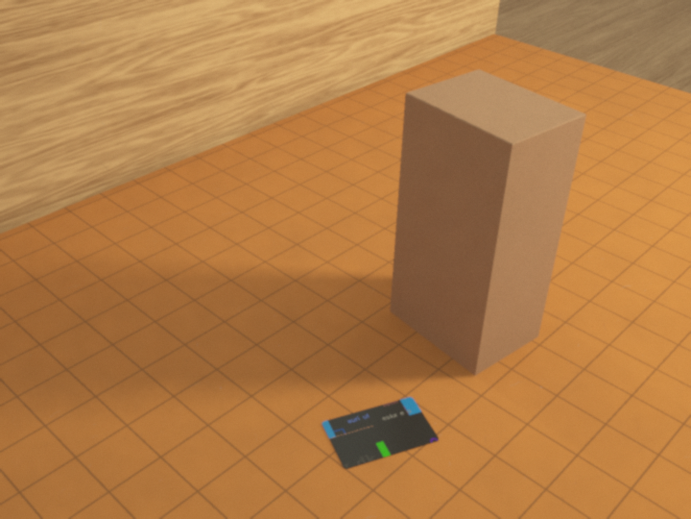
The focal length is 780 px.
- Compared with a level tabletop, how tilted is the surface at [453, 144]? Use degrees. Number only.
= 90
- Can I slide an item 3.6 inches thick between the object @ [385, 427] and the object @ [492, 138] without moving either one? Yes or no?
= No.
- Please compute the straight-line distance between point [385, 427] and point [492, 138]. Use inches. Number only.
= 10.1
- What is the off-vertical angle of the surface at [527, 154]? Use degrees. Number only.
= 0
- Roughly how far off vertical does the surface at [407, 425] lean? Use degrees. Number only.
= 90
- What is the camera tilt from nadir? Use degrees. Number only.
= 55
